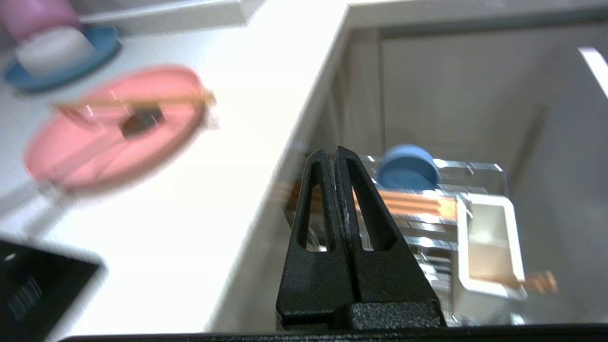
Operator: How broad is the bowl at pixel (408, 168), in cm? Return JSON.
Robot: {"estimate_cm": 10.1}
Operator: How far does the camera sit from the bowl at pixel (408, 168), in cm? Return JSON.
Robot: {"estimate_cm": 55.1}
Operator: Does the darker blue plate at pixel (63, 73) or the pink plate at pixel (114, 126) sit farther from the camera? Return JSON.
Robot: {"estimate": "darker blue plate"}
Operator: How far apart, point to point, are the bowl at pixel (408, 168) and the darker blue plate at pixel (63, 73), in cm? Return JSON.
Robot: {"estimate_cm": 62.3}
